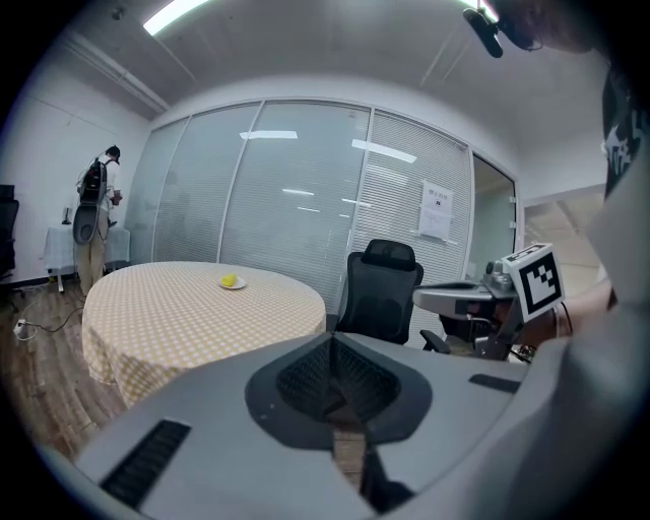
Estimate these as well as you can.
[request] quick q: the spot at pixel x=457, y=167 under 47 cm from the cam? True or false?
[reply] false
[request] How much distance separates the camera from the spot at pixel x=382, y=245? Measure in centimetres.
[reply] 94.6 cm
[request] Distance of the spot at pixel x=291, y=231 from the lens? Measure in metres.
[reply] 1.168 m
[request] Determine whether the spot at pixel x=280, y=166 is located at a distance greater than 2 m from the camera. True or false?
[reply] false
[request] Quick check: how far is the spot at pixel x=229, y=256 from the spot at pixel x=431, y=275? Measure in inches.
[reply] 68.6 in
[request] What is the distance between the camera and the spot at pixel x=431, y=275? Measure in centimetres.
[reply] 115.6 cm
